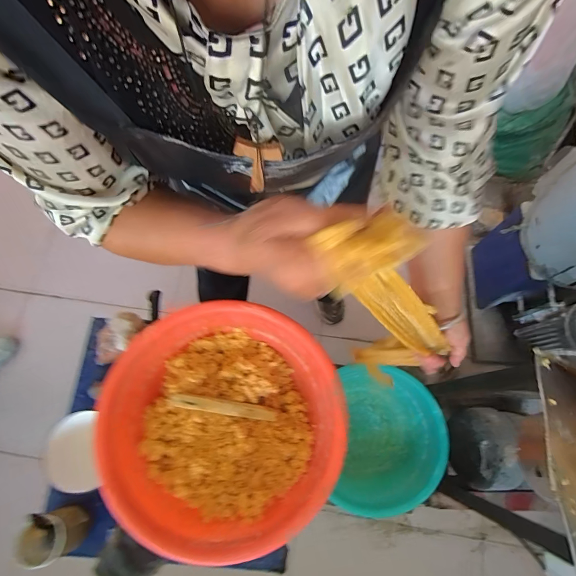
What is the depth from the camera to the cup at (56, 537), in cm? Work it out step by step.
Edges: (17, 537), (85, 537)
Actual size parallel to the image plane ≈ 12.9 cm
Size in pixels = 85 - 17 = 68 px
Focal length ≈ 310 px
Distance = focal length · actual size / size in pixels = 310 · 12.9 / 68 = 58.8 cm
